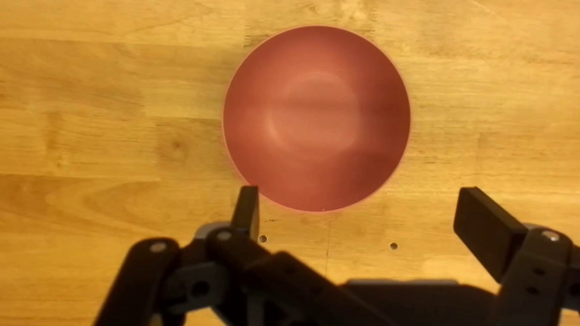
Question: What is the direct line distance between point 357,241 and the brown bowl near 317,118?
Answer: About 16 cm

Question: What is the direct line distance between point 425,23 and point 4,199?
Answer: About 52 cm

Question: What is the direct line distance between point 500,174 and point 552,202?
Answer: About 7 cm

Question: What is the direct line distance between point 249,3 and point 519,237?
Answer: About 34 cm

Question: Find the distance between the brown bowl near 317,118 and the camera.
Answer: About 40 cm

